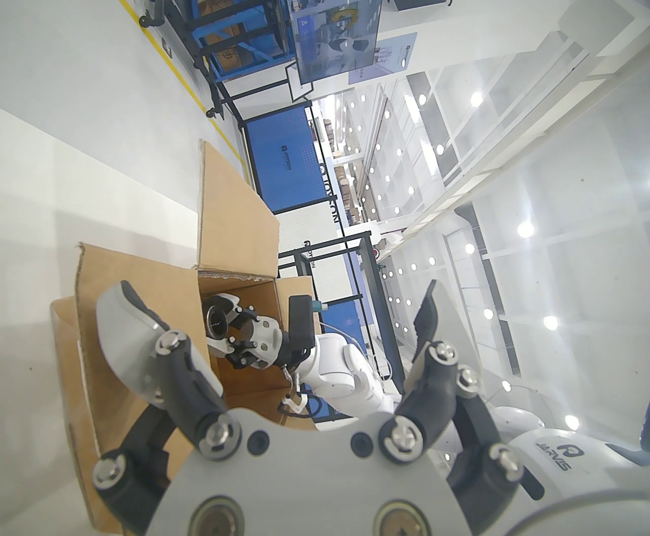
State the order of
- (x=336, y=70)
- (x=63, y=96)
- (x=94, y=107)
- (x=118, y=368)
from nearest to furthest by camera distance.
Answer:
(x=118, y=368) < (x=63, y=96) < (x=94, y=107) < (x=336, y=70)

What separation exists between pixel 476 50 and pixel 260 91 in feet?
9.411

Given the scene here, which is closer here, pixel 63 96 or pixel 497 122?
pixel 63 96

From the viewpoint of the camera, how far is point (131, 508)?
57mm

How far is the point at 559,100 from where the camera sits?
293.2cm

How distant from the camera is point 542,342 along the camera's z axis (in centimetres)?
386.0

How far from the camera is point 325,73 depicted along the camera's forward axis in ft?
8.140

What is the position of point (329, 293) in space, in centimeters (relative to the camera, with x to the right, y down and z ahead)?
(23.9, 27.3, 312.1)

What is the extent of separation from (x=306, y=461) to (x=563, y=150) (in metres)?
5.253

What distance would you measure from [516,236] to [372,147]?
3.269 meters

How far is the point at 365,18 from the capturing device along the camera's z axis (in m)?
1.936

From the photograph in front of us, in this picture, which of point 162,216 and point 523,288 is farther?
point 523,288

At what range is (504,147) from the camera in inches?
139.72

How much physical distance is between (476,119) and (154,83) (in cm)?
473.2

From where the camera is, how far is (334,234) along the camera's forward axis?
321.2 centimetres

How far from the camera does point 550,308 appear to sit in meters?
3.673

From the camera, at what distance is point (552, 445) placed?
0.343m

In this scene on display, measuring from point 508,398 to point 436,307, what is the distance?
5776mm

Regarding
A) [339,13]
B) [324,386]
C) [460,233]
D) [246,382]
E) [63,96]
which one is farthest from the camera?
[460,233]

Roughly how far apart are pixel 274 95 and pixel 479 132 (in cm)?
340.6

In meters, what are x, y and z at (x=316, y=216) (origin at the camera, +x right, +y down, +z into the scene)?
(0.081, -0.738, 3.255)

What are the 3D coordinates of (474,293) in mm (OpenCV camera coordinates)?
(3302, 430, 4800)

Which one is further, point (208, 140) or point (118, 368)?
point (208, 140)
